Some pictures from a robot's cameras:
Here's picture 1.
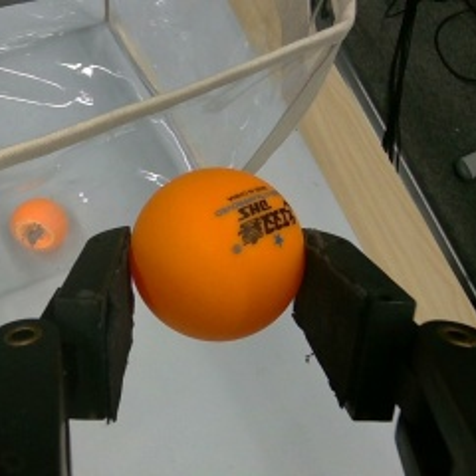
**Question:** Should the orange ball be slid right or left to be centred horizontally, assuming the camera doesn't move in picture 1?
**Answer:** right

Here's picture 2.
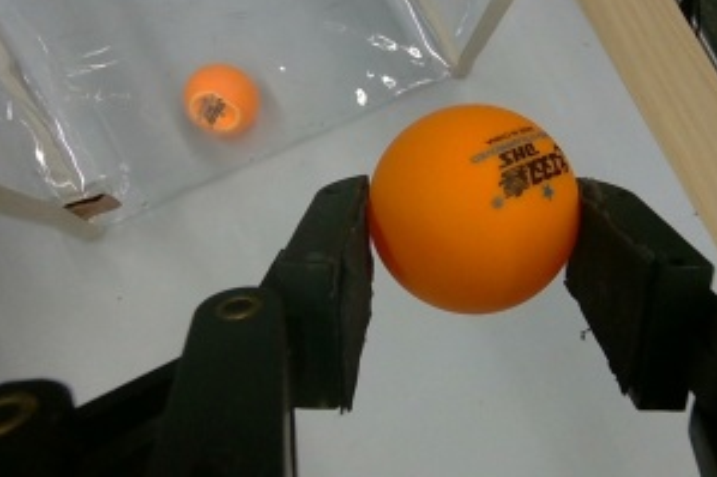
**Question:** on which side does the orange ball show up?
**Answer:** left

